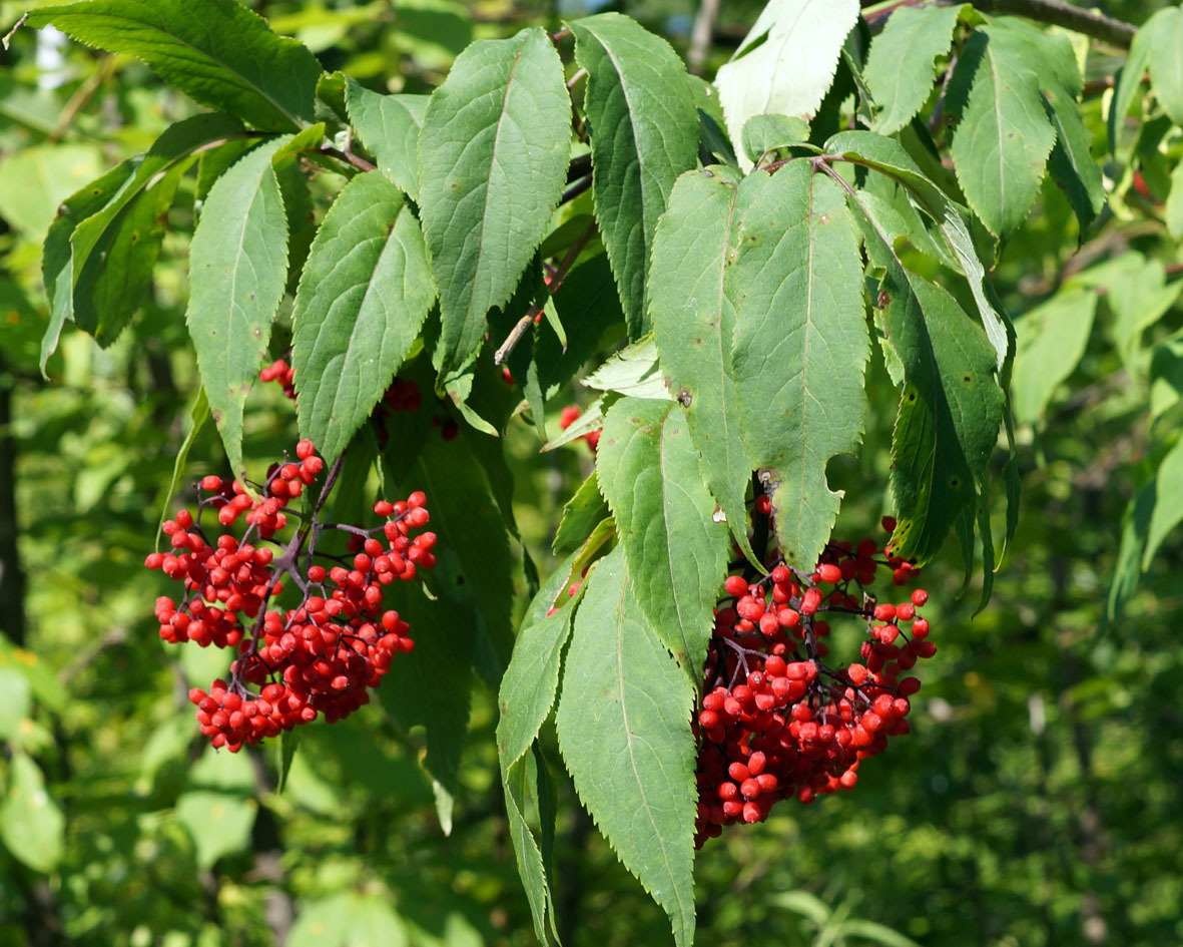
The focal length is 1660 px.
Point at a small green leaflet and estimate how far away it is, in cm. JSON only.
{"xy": [797, 346], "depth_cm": 35.9}
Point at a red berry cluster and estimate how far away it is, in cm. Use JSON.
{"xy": [796, 687], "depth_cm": 38.2}
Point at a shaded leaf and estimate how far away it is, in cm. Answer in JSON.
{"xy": [490, 178], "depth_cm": 40.1}
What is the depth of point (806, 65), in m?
0.45
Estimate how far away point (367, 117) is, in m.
0.43
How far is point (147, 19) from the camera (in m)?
0.44
